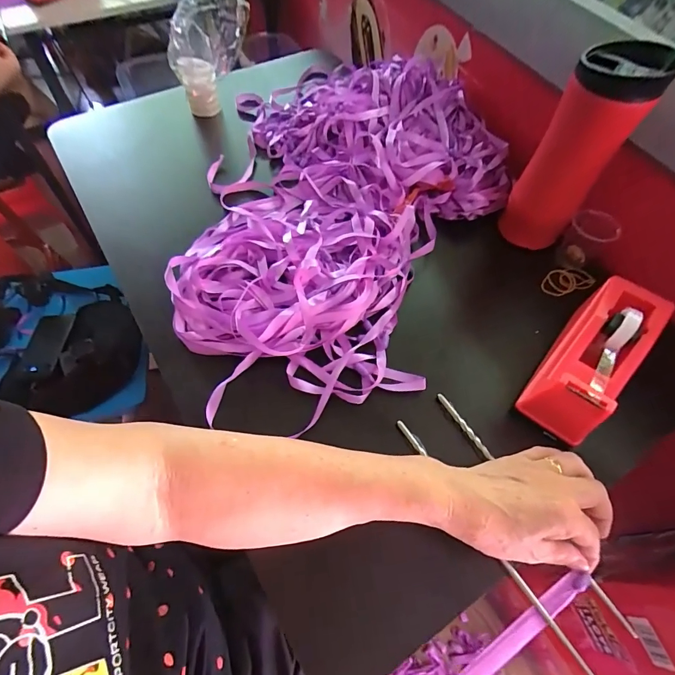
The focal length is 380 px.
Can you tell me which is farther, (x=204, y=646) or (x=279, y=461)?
(x=204, y=646)

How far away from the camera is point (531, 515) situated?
266 millimetres

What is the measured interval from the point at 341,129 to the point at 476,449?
45.2 cm

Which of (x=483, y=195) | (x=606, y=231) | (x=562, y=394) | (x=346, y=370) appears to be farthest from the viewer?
(x=483, y=195)

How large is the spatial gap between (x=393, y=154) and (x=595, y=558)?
0.473m

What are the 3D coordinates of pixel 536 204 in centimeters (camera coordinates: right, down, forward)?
(22.2, -14.8, 45.2)

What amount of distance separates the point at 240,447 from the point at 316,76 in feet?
2.236

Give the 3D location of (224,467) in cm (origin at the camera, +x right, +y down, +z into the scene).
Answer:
(-8.0, 9.3, 26.3)

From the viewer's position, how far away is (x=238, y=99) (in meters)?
0.647

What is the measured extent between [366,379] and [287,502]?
151 millimetres

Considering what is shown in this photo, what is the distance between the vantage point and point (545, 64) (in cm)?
95.2

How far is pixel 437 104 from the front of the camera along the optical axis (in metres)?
0.558

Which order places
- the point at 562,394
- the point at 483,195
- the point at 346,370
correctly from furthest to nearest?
1. the point at 483,195
2. the point at 346,370
3. the point at 562,394

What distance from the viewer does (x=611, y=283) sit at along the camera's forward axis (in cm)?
38.0

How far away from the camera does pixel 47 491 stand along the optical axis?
207 millimetres

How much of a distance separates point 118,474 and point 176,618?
0.582ft

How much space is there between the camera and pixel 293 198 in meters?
0.515

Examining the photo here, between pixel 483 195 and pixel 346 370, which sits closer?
pixel 346 370

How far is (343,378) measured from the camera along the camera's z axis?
1.253 feet

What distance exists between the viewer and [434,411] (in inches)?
14.61

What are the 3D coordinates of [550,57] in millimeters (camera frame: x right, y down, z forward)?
(478, -629, 931)

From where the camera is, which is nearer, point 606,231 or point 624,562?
point 606,231

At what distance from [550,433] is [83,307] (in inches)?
35.26
